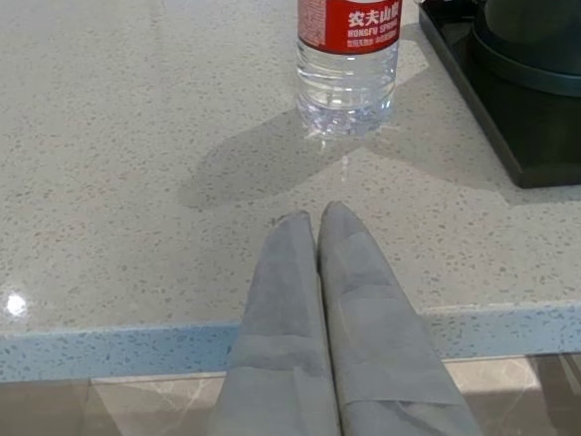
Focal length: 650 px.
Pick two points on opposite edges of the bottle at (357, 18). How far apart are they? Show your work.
True size ≈ 6.0 cm
Edge pixels: (298, 18), (399, 18)
Size in the image = 399 - 298 = 101 px
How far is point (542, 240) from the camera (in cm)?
35.6
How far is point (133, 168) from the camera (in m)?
0.419
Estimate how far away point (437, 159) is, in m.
0.414
